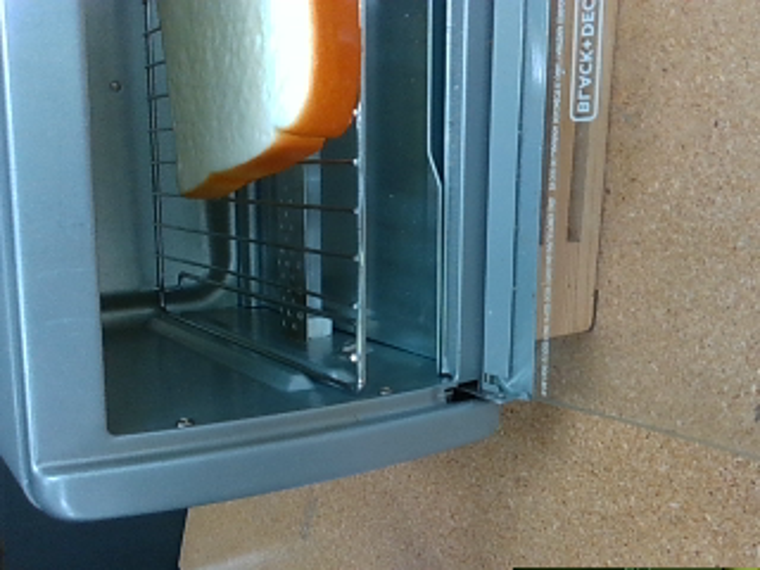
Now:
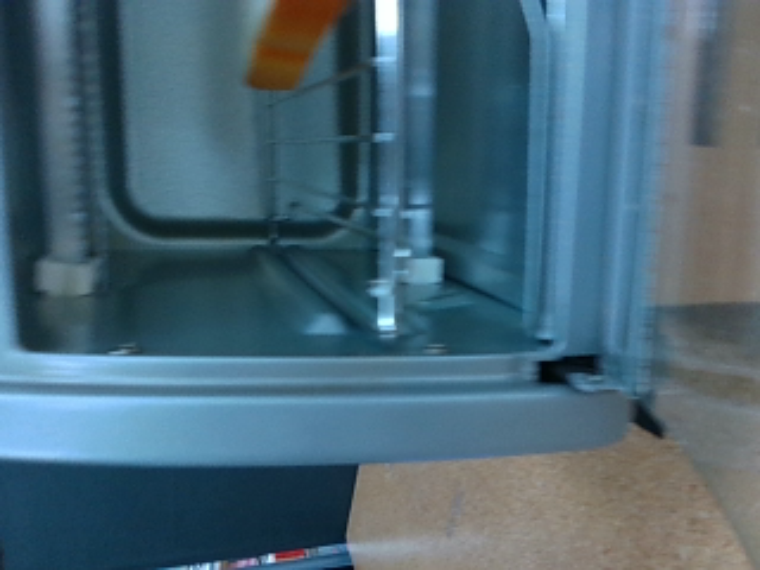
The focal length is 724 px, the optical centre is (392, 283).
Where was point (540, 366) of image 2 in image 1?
[445, 392]
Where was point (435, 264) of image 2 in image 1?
[327, 322]
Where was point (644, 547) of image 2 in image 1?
[484, 505]
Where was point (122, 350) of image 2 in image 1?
[182, 423]
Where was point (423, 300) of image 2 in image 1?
[339, 352]
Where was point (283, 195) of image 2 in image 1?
[167, 269]
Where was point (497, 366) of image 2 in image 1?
[424, 397]
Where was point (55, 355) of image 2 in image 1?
[141, 433]
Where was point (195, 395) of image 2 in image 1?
[246, 446]
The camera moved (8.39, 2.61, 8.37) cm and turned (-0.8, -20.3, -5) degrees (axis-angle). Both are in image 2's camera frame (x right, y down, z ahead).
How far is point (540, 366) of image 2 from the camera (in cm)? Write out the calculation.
Same point in image 1: (445, 392)
Lens distortion: small
Corrected for the turn = (445, 392) rotated by (0.8, 20.3, 5) degrees = (710, 408)
Shift in x = 710 - 540 = 170 px
Pixels from centre = 710 - 392 = 318 px
Depth = (focal length · move right - pixels from centre · move ahead) / shift = (724 · 8.39 - 318 · 8.37) / 170 = (6074.36 - 2661.66) / 170 = 3412.7 / 170 = 20.1 cm
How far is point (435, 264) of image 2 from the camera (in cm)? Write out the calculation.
Same point in image 1: (327, 322)
Lens distortion: small
Corrected for the turn = (327, 322) rotated by (0.8, 20.3, 5) degrees = (585, 318)
Shift in x = 585 - 435 = 150 px
Pixels from centre = 585 - 392 = 193 px
Depth = (focal length · move right - pixels from centre · move ahead) / shift = (724 · 8.39 - 193 · 8.37) / 150 = (6074.36 - 1615.41) / 150 = 4458.95 / 150 = 29.7 cm
